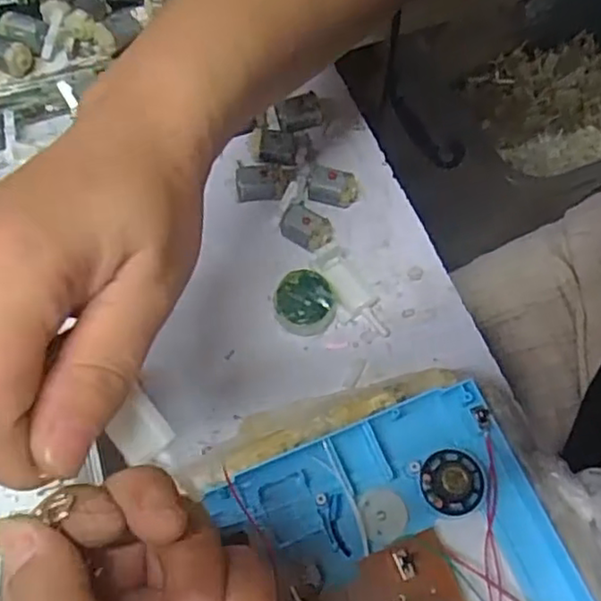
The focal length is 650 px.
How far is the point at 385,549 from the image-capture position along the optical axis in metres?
0.284

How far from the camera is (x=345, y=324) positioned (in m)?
0.361

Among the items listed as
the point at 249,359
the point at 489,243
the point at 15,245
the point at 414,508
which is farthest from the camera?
the point at 489,243

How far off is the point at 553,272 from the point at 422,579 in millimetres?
247

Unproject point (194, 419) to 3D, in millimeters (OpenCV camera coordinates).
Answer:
(-54, 61, 336)

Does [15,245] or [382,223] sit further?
[382,223]

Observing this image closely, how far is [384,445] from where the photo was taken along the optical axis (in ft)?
0.991

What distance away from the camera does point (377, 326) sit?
362 millimetres

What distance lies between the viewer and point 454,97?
103.6 centimetres

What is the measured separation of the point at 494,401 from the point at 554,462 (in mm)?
39

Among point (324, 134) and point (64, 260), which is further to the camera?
point (324, 134)

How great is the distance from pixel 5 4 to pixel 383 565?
0.421 metres

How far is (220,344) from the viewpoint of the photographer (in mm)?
355

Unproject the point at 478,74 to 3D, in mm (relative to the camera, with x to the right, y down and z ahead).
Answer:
(286, -360, 1038)

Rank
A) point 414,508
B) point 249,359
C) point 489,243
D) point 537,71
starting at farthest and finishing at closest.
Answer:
point 537,71 > point 489,243 > point 249,359 > point 414,508

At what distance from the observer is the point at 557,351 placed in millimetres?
415

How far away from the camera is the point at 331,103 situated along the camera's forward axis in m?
0.420

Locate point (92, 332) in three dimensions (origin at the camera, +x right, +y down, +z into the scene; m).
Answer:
(-0.056, 0.009, 0.176)

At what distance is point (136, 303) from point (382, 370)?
0.196m

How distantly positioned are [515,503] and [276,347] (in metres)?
0.143

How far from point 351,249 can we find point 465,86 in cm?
76.3

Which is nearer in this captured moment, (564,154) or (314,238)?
(314,238)

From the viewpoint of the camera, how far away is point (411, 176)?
0.844m
